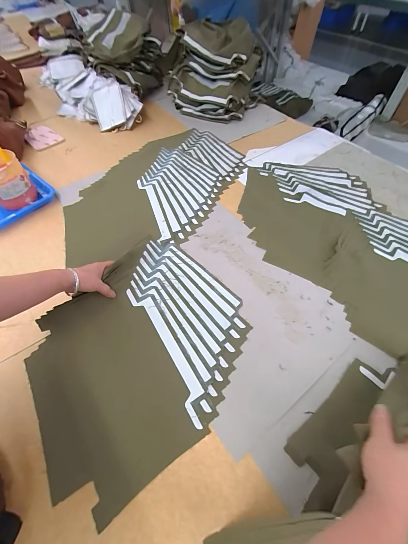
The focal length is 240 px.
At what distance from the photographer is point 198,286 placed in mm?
566

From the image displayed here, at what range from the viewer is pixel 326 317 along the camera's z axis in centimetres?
51.0

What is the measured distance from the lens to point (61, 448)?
1.312ft

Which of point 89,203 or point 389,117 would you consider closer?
point 89,203

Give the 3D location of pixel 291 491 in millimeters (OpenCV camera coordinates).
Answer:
(134, 337, 366)

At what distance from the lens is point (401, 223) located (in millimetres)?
636

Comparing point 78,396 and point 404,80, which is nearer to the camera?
point 78,396

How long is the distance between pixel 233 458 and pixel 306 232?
1.712 ft

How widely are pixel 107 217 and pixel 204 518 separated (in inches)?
27.95

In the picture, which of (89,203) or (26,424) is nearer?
(26,424)

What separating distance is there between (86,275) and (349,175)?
80.4 centimetres

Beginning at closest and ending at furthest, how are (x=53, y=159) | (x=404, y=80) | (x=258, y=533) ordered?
(x=258, y=533) → (x=53, y=159) → (x=404, y=80)

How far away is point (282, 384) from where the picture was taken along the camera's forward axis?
0.45 meters

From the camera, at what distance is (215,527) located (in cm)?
34.9

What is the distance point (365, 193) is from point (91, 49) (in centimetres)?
113.9

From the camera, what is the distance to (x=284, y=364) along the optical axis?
0.47 m

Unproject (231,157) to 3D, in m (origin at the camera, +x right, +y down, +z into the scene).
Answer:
(0.095, -0.404, 0.838)

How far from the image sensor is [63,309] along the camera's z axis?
519 mm

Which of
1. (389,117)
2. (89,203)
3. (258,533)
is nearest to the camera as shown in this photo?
(258,533)

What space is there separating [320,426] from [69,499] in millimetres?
416

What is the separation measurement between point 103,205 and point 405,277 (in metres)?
0.83

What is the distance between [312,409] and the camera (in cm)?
42.3

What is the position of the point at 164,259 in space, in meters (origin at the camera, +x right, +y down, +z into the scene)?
(-0.101, -0.032, 0.605)
